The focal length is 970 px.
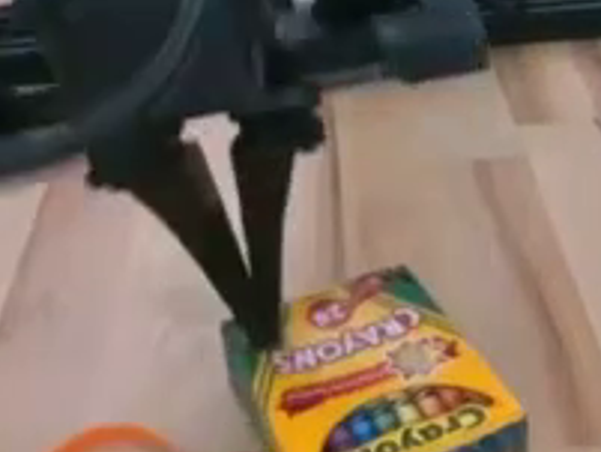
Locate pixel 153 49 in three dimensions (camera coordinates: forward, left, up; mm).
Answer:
(270, 34, 44)

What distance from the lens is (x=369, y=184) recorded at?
47.9 cm

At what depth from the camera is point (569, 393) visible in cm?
33.8

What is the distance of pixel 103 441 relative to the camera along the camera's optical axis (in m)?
0.357

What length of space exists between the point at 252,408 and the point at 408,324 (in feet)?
0.197

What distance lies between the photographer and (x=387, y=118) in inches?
21.00

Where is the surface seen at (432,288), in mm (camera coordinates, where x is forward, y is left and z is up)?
(404, -55, -26)

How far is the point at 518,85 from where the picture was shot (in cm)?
55.1

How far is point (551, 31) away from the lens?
1.942 feet

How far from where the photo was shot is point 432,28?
313 mm

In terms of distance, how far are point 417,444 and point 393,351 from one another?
0.044 m

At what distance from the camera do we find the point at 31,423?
0.372 meters

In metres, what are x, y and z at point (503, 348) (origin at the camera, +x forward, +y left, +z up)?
(0.364, -0.077, -0.046)

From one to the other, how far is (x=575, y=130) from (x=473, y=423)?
0.820ft

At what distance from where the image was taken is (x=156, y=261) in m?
0.448
